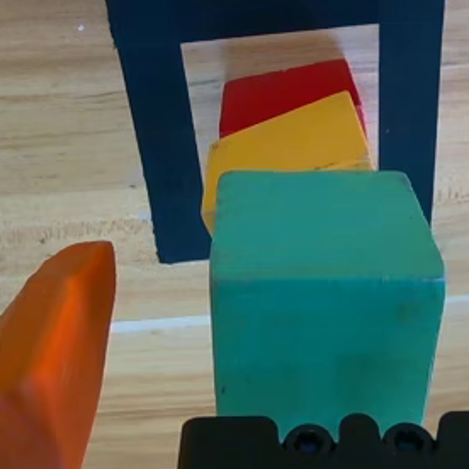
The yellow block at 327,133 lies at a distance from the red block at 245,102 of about forty-six millimetres.
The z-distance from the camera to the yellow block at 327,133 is one hundred sixty millimetres.
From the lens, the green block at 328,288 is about one hundred nine millimetres away.
